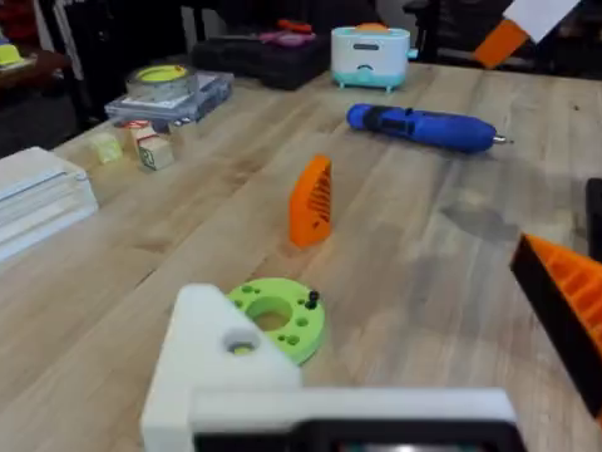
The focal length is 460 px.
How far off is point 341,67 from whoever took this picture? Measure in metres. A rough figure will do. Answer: 0.80
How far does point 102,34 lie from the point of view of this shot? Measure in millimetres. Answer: 1977
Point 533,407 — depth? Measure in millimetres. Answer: 313
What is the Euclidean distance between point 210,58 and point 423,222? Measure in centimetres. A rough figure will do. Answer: 57
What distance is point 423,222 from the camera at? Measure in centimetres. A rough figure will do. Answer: 49
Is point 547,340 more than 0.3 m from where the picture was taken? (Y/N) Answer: Y
